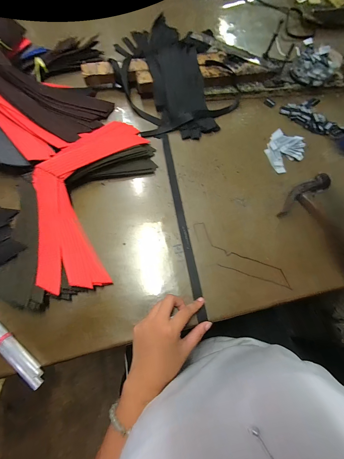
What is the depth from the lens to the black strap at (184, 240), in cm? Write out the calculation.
Opposite edges: (164, 135), (202, 321)
Actual size across the view ≈ 35.5 cm
Size in pixels = √((202 - 164)² + (321 - 135)²) = 190 px
Focal length ≈ 210 px
Depth = focal length × actual size / size in pixels = 210 × 35.5 / 190 = 39.2 cm
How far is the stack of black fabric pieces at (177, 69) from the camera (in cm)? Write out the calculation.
Opposite edges: (160, 15), (197, 139)
Actual size across the view ≈ 28.1 cm
Size in pixels = √((197 - 160)² + (139 - 15)²) = 129 px
Depth = focal length × actual size / size in pixels = 210 × 28.1 / 129 = 45.7 cm
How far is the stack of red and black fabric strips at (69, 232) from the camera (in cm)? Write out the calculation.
Opposite edges: (100, 127), (57, 296)
Actual size across the view ≈ 31.0 cm
Size in pixels = √((100 - 57)² + (296 - 127)²) = 174 px
Depth = focal length × actual size / size in pixels = 210 × 31.0 / 174 = 37.4 cm
